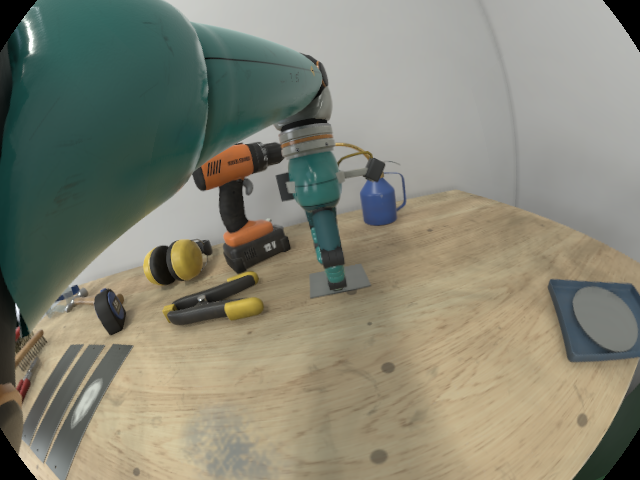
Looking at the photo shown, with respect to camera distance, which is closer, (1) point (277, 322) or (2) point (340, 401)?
(2) point (340, 401)

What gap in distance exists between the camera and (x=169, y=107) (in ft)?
0.104

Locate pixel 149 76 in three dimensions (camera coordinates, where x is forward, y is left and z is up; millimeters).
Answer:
(23, 30, 28)

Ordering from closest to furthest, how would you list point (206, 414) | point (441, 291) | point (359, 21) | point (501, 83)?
point (206, 414) → point (441, 291) → point (359, 21) → point (501, 83)

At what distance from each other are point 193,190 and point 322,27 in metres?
0.570

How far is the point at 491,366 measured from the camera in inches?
4.94

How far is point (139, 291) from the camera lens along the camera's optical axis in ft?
1.252

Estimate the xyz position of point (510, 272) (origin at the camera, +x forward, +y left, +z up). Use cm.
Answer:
(21.9, -25.3, -4.3)

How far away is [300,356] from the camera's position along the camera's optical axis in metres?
0.193

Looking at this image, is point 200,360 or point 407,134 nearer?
point 200,360

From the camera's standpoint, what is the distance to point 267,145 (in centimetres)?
39.2

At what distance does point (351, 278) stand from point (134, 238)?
654 mm

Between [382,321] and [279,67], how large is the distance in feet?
0.760

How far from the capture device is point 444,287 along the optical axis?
237 millimetres

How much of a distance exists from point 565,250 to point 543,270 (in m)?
0.100

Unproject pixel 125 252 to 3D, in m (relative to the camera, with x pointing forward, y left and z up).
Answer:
(0.528, 0.627, -0.040)

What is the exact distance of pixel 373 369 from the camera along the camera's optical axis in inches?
6.45

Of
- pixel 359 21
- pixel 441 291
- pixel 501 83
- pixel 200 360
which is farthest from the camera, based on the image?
pixel 501 83

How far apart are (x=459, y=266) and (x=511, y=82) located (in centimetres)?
90.7

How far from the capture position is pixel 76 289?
1.306 ft

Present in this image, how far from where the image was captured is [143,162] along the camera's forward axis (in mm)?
31

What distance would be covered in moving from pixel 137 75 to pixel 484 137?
907mm

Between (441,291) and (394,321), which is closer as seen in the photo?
(394,321)
